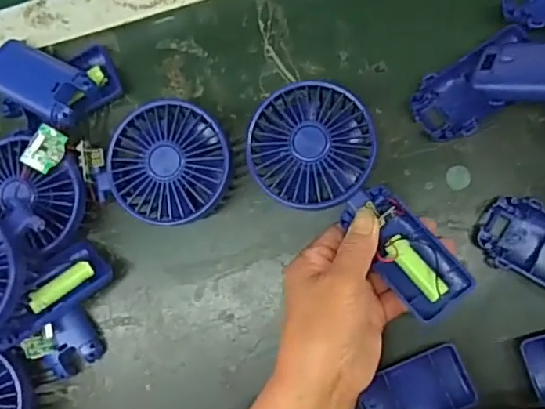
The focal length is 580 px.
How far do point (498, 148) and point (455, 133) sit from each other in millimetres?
39

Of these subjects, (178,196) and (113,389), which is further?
(113,389)

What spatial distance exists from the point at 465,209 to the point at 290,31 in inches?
7.25

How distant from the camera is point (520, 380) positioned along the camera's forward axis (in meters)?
0.400

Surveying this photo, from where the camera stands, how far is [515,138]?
413 millimetres

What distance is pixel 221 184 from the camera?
0.403m

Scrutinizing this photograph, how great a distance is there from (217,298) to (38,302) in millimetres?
128

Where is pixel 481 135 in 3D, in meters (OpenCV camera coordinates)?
(0.151, -0.050, 0.418)

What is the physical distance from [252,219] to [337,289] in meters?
0.111

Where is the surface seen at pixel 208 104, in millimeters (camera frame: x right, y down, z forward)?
(-49, -77, 445)

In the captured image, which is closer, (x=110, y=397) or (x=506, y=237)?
(x=506, y=237)

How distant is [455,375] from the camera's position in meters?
0.402

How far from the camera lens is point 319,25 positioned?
1.423ft

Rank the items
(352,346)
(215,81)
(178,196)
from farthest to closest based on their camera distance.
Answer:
(215,81)
(178,196)
(352,346)

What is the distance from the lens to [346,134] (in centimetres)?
40.7

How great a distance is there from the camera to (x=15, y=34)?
463 mm

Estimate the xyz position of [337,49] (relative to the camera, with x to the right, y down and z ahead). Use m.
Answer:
(0.049, -0.115, 0.431)

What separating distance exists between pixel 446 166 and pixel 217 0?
0.213 meters

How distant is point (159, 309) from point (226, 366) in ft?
0.219

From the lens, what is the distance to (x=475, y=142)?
1.376ft

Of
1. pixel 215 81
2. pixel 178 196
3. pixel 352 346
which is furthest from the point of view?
pixel 215 81

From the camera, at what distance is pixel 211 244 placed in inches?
17.32

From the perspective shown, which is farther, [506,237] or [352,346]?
[506,237]
